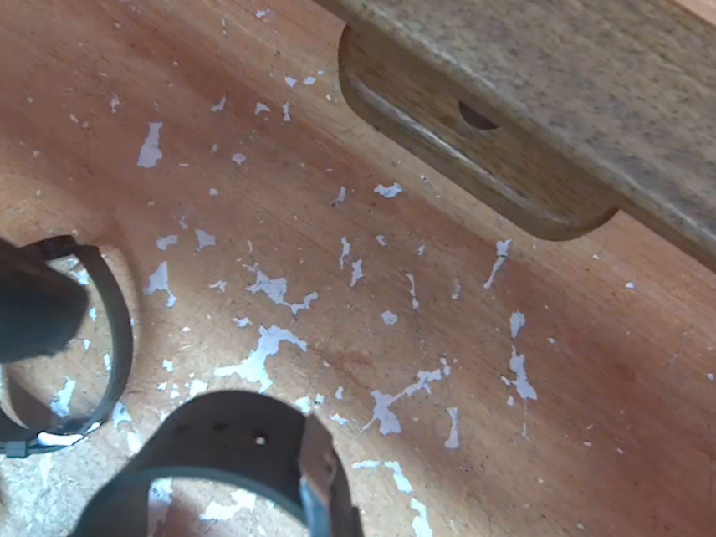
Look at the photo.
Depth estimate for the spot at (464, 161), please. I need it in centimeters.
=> approx. 21.8cm
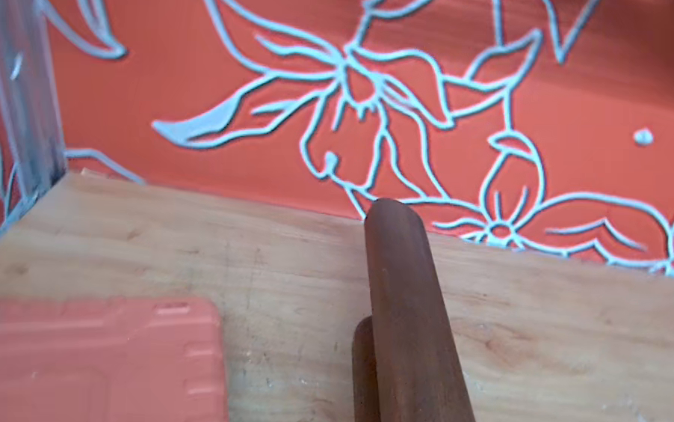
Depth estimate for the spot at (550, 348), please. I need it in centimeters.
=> approx. 42.2cm
